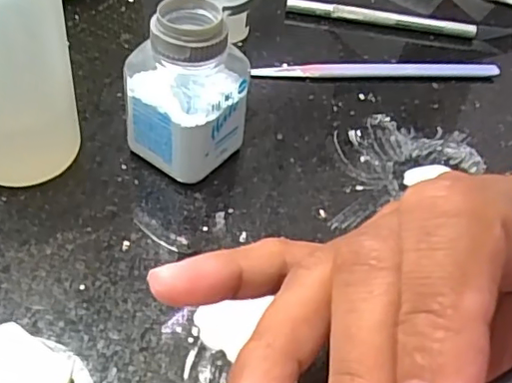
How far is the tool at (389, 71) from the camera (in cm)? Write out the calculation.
Edges: (250, 70), (500, 70)
Real size across the view: about 13.7 cm
Apparent size = 500 - 250 = 250 px
Focal length: about 580 px
Depth = focal length * real size / apparent size = 580 * 13.7 / 250 = 31.8 cm
